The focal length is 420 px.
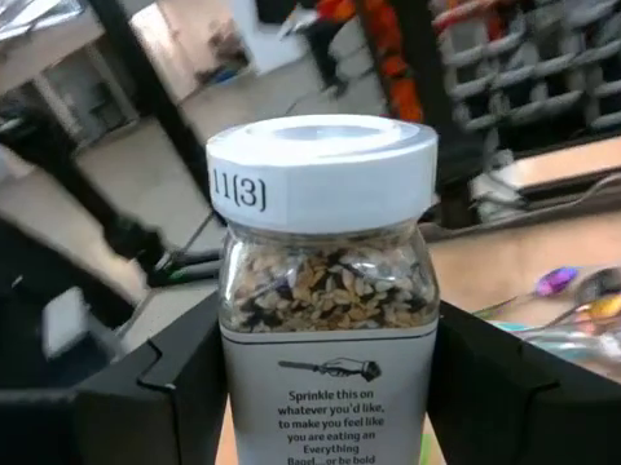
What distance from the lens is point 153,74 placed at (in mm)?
588

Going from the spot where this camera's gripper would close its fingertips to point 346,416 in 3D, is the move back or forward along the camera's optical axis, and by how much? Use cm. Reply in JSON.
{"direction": "back", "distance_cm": 2.6}

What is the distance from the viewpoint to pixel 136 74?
585 millimetres

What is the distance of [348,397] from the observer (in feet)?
0.270

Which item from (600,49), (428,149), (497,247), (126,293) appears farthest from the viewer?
(600,49)

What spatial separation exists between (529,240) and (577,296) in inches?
4.89

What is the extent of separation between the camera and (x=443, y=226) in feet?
2.108

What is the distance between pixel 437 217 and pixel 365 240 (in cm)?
60.4

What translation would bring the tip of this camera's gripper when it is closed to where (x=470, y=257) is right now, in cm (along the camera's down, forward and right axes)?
(1.5, 48.5, 21.7)

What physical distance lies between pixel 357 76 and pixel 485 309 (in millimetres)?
2395

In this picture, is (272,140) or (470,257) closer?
(272,140)

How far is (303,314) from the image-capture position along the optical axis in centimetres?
7.6

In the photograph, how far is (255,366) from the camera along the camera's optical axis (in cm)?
7.9

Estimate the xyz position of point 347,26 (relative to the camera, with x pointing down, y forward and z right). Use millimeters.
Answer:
(-1231, 2521, 215)

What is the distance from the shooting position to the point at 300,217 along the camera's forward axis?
0.230 feet

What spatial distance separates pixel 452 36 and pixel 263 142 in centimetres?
219.8

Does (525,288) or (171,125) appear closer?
(525,288)

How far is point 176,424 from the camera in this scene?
59 mm

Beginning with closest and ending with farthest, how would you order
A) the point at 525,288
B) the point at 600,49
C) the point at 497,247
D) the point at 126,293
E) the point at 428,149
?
the point at 428,149 < the point at 525,288 < the point at 497,247 < the point at 126,293 < the point at 600,49

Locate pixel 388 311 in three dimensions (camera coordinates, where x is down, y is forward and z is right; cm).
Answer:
(1.5, 7.9, 1.4)

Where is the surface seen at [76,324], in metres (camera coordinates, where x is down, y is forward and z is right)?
(0.239, 1.029, -0.603)

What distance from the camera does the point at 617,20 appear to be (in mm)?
1796

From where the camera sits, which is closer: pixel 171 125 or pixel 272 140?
pixel 272 140

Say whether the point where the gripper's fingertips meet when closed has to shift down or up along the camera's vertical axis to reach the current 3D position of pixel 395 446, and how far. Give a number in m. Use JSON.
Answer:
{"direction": "down", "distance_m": 0.025}

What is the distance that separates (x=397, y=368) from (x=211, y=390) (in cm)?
3.6

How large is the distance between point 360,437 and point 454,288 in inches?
19.87

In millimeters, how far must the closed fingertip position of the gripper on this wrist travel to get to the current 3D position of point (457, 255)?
541
